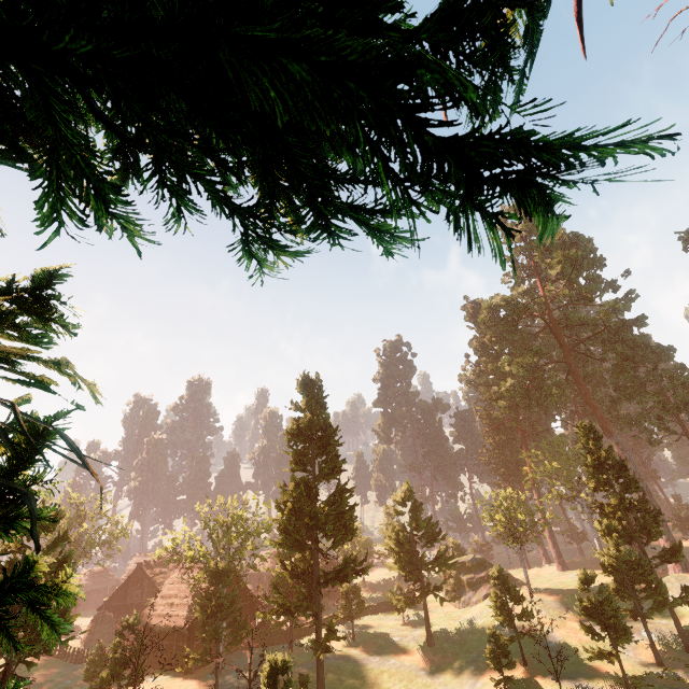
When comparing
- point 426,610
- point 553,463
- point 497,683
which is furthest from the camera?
point 553,463

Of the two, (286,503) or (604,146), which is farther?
(286,503)

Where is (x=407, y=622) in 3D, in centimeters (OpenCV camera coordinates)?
(704, 3113, 3853)

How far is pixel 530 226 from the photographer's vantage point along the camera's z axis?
55.9m

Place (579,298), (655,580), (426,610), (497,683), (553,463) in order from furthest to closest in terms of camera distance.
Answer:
(579,298) > (553,463) > (426,610) > (655,580) > (497,683)

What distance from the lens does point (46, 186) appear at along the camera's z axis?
181cm

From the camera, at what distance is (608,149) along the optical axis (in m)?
1.76

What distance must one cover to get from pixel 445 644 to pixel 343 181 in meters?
42.3

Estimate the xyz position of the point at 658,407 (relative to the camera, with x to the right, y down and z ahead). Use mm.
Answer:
(37690, 7564, 41375)

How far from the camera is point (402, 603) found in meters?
32.1

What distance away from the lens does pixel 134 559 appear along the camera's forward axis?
239 feet

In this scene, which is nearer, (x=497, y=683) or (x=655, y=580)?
(x=497, y=683)

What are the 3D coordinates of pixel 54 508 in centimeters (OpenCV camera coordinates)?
(-262, 148, 312)

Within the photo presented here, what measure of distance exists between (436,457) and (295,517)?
59.6 meters

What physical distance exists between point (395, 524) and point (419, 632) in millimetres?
11597

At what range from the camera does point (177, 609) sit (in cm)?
3397

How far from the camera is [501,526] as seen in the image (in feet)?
120

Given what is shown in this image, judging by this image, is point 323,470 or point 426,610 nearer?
point 323,470

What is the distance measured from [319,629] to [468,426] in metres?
61.2

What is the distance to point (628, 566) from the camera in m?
25.8

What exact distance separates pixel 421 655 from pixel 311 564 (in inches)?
581

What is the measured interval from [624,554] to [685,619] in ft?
32.5

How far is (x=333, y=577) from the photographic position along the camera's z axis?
25.0 m
